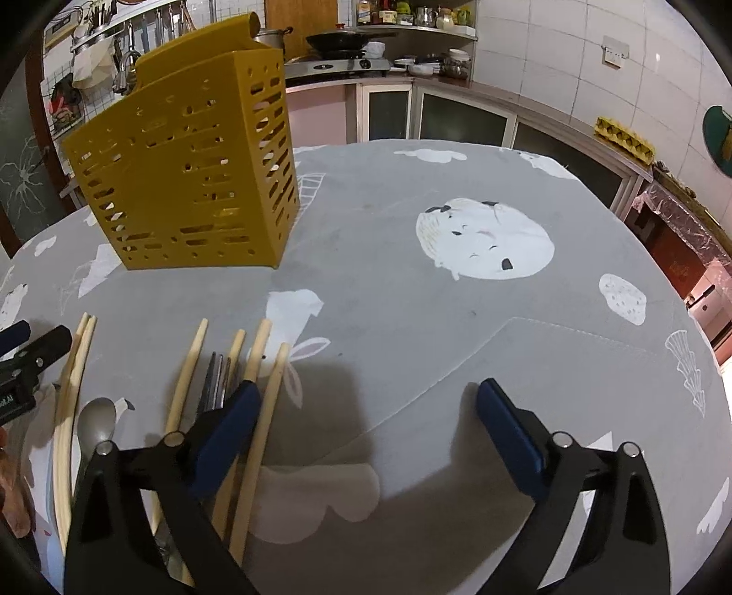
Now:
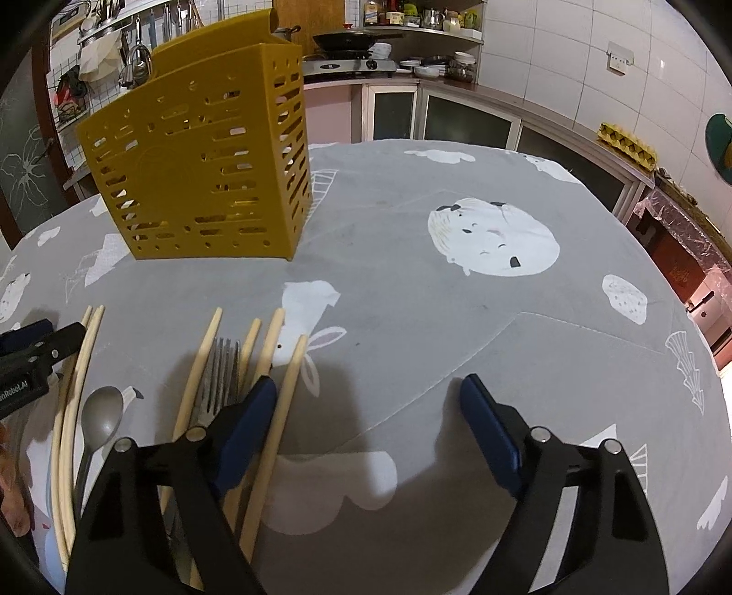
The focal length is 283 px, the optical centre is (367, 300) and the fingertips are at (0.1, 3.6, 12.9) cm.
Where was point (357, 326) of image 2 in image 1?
[341, 335]
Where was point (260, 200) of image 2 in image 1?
[242, 209]
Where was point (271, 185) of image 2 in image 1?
[252, 193]
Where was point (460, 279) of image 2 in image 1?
[448, 284]
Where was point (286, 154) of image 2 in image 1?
[268, 160]
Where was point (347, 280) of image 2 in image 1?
[332, 288]
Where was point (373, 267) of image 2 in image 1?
[358, 273]
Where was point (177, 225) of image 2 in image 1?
[164, 236]
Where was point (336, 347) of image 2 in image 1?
[319, 358]
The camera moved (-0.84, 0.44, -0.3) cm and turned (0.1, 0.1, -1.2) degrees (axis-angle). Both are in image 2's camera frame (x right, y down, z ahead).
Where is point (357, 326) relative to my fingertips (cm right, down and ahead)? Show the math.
Match in image 1: (341, 335)
Lens distortion: small
Without the rotation = (341, 335) rotated by (-0.1, -0.1, 1.2) degrees = (340, 335)
Shift in x = 340 − 357 = -17 px
Pixels from centre = 340 − 367 = -27 px
Depth = (focal length × move right − pixels from centre × move ahead) ÷ shift = (283 × (-0.84) − (-27) × (-0.3)) ÷ (-17) = (-237.72 − 8.1) ÷ (-17) = -245.82 ÷ (-17) = 14.5 cm
Right of the camera = (x − centre x) × depth ÷ focal length = (357 − 367) × 14.5 ÷ 283 = -0.5 cm
Down from the camera = (y − centre y) × depth ÷ focal length = (326 − 300) × 14.5 ÷ 283 = 1.3 cm
Offset = (right, down, depth) − fingertips = (-0.5, 1.3, 14.5) − (0.1, 3.6, 12.9) = (-0.6, -2.3, 1.6) cm
Between the fingers? no
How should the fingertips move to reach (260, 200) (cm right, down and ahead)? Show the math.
Match in image 1: (242, 209)
Lens distortion: too large to triangulate
Depth ≈ 14.4 cm
Right of the camera ≈ -6.0 cm
Down from the camera ≈ -5.6 cm
Offset = (right, down, depth) − fingertips = (-6.0, -5.6, 14.4) − (0.1, 3.6, 12.9) = (-6.1, -9.2, 1.5) cm
Between the fingers? no
